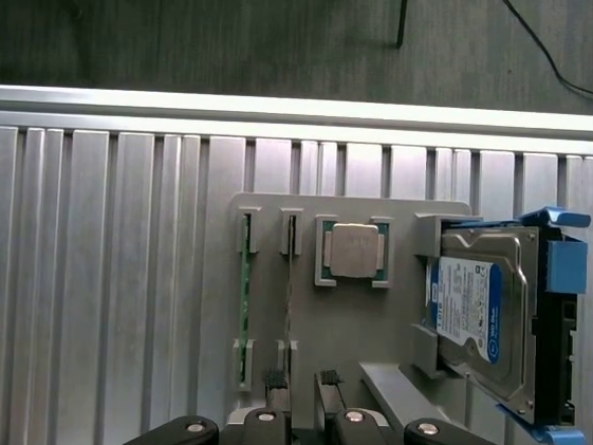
1. Where in the image do you see any holder, and how far from the camera (in inches)? Format: JSON
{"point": [303, 328], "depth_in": 14}
2. Tell me if the point at (x=376, y=262) is farther away than the point at (x=412, y=42). Format: JSON
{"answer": false}
3. Give the depth of the square processor at (x=353, y=251) relative to the camera. Use inches. Round it. Format: JSON
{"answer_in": 13}
4. Give a pixel on any ram, and its distance along the optical axis in inches. Format: JSON
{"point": [245, 303], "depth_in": 13}
5. Is a ribbed metal table visible? Format: JSON
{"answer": true}
6. Under 40 inches from the camera, the point at (x=368, y=54)? Format: JSON
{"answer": false}
